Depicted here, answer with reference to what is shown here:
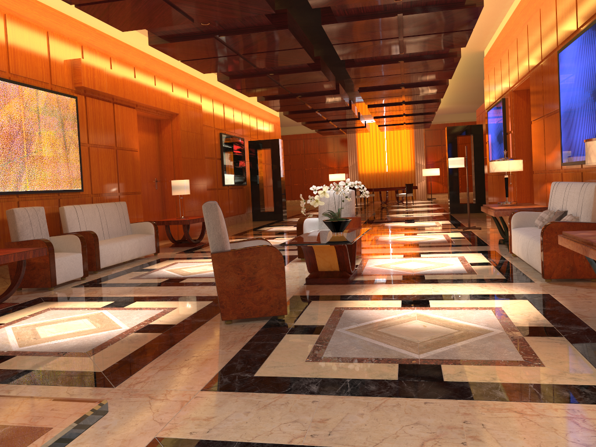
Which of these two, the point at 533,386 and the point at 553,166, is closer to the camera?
the point at 533,386

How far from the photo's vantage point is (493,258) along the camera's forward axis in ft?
21.6

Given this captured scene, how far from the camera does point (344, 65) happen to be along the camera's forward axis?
13.7m

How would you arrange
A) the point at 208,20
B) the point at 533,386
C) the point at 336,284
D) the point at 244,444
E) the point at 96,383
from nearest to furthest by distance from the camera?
the point at 244,444
the point at 533,386
the point at 96,383
the point at 336,284
the point at 208,20

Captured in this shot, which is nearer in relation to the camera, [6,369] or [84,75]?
[6,369]

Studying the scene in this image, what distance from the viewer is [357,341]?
136 inches

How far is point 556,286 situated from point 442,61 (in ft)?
20.4

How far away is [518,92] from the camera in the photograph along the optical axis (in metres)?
9.77

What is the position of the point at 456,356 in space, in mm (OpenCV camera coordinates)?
(941, 912, 3061)

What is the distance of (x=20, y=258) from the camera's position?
5192mm

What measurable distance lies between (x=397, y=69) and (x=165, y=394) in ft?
29.4

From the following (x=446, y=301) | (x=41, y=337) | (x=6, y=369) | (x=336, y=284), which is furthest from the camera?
(x=336, y=284)

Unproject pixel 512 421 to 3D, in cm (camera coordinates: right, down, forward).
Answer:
(93, 94, 223)

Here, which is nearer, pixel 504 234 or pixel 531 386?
pixel 531 386

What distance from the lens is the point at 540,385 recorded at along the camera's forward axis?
2.58m

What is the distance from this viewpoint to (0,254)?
5052 mm

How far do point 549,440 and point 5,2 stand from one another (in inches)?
294

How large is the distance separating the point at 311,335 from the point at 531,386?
1506mm

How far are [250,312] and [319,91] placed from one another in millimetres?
9715

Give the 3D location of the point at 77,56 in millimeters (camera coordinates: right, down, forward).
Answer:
(-3425, -2275, 7997)

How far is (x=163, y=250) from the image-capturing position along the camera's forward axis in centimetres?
936

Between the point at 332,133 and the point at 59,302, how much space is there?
1884 centimetres

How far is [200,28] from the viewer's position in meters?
7.39
